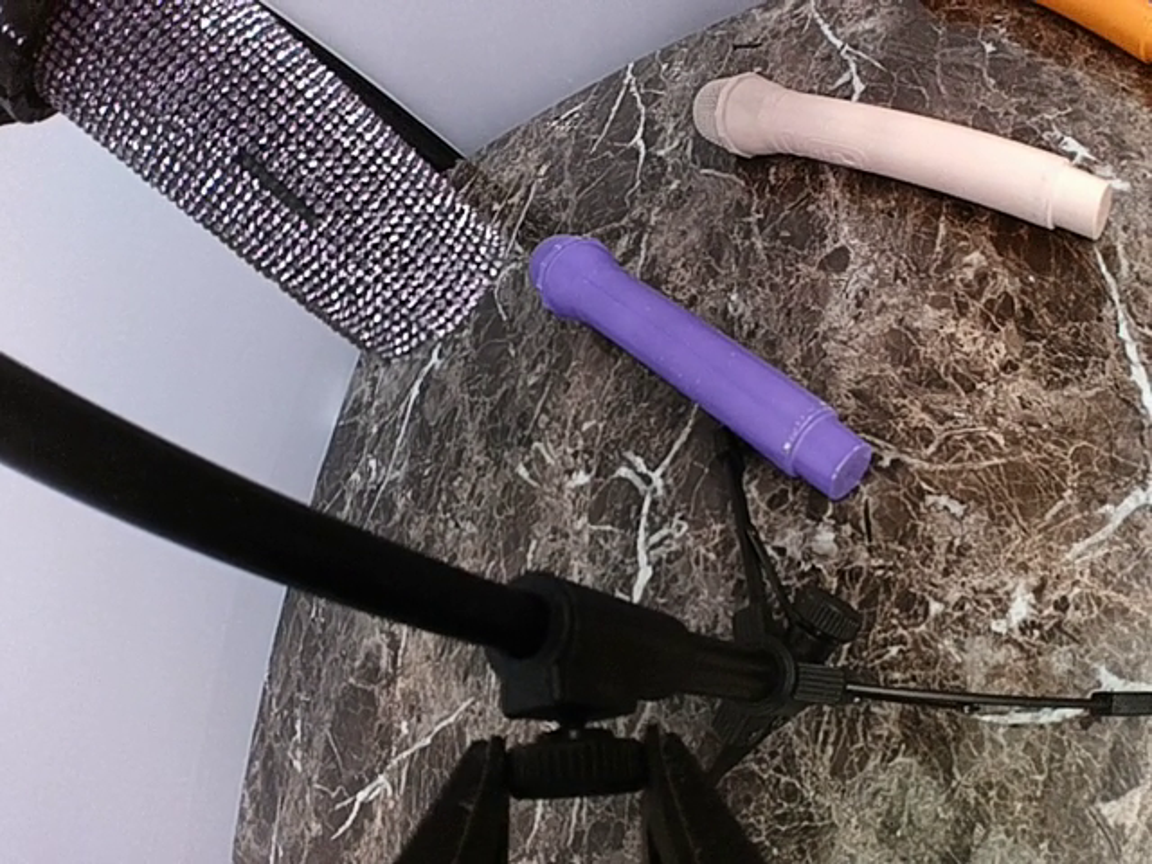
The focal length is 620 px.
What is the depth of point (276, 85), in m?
0.084
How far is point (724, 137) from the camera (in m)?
0.307
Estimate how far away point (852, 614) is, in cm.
16.2
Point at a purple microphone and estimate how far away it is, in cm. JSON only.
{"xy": [798, 432], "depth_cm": 21.5}
